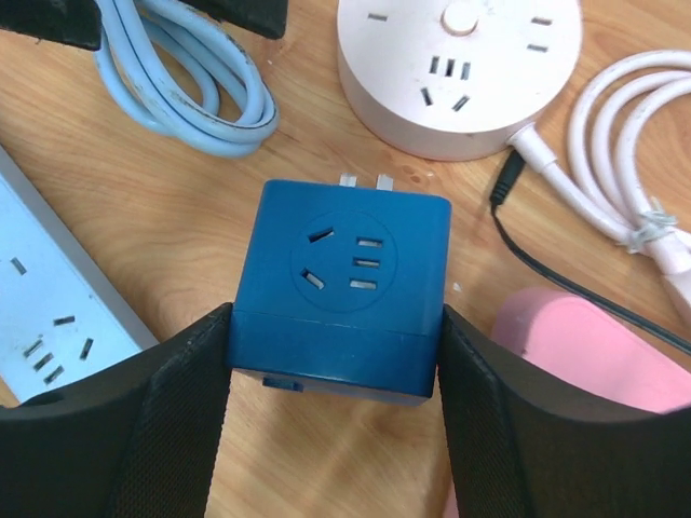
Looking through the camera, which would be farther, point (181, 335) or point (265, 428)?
point (265, 428)

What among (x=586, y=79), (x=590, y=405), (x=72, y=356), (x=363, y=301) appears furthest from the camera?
(x=586, y=79)

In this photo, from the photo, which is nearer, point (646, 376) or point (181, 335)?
point (181, 335)

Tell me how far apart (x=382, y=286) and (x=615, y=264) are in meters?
0.13

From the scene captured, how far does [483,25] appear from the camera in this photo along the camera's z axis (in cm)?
18.6

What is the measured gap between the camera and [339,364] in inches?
4.89

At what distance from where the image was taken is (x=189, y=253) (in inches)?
7.97

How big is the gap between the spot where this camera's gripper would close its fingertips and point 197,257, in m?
0.08

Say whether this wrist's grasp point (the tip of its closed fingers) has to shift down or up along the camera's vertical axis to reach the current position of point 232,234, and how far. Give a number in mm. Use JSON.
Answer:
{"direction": "up", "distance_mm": 29}

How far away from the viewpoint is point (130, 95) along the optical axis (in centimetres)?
18.7

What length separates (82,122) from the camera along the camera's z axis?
0.21 metres

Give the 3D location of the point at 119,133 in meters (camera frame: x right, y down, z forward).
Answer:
(-0.103, -0.058, 0.213)

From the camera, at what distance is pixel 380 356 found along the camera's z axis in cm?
12.4

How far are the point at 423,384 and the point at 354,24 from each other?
145 mm

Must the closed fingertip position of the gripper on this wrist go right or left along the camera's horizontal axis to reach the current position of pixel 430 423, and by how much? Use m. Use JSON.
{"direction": "right", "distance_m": 0.037}

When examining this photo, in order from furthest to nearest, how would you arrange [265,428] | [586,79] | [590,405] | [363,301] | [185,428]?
[586,79] > [265,428] > [363,301] > [185,428] > [590,405]

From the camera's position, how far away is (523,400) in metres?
0.07

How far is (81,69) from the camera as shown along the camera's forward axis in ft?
0.72

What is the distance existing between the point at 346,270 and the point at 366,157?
9.2 centimetres

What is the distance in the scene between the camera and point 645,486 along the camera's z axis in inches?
1.79

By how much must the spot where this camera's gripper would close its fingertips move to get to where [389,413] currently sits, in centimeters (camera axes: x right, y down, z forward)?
(2.1, 4.4, 3.9)

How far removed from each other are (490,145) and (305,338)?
4.72 inches

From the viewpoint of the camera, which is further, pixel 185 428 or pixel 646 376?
pixel 646 376

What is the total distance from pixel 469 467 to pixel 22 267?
17.1 centimetres

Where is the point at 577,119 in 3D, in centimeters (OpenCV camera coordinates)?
(10.2, -6.2, 20.1)

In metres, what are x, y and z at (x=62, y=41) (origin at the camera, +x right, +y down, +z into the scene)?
(-0.080, -0.061, 0.131)
